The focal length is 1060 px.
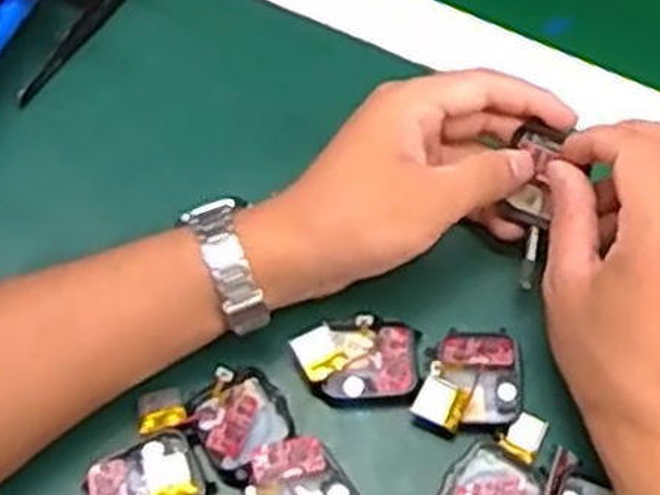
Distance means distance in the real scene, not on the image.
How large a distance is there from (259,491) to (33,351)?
10.5 centimetres

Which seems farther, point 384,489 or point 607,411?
point 384,489

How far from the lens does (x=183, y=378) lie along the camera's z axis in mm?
460

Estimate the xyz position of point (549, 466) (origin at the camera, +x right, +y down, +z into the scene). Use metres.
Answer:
(0.093, 0.092, 0.445)

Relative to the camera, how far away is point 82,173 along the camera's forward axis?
1.728ft

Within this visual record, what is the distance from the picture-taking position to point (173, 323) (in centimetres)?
42.5

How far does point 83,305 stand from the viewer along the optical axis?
41.8cm

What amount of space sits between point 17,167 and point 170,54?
0.097m

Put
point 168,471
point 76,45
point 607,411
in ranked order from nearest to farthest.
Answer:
point 607,411, point 168,471, point 76,45

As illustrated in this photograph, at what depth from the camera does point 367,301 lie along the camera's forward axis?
0.470 m

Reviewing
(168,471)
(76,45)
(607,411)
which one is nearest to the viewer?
(607,411)

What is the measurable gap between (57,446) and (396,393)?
14.3cm

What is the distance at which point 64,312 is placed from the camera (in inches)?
16.37

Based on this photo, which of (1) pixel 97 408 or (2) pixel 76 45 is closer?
(1) pixel 97 408

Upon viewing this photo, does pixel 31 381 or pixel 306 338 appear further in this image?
pixel 306 338

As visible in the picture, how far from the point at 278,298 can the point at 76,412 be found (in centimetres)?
9.3

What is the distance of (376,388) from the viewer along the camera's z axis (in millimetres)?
458

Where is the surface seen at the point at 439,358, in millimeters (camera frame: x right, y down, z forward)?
(48, 48, 459)

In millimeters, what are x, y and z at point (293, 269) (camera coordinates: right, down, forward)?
(-15, 9, 431)

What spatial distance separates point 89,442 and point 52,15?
22.2 cm

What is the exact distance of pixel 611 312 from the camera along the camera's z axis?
0.395 metres

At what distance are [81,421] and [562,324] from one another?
20.0 centimetres

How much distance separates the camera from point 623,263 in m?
0.390
